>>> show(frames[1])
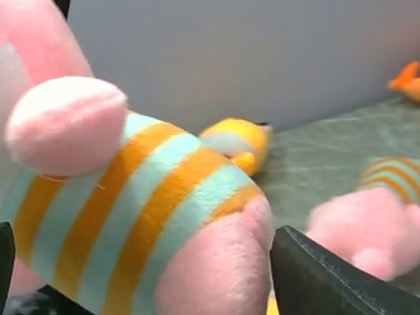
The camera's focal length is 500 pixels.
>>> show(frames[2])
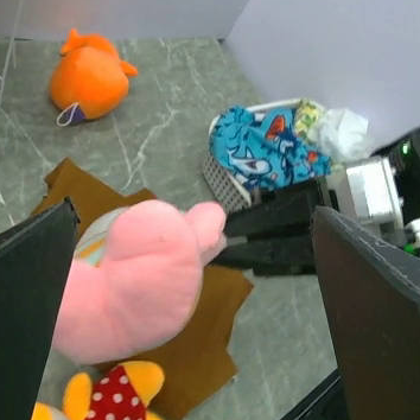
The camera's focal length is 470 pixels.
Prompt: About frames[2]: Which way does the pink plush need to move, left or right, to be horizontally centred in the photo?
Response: right

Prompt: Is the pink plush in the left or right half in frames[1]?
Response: right

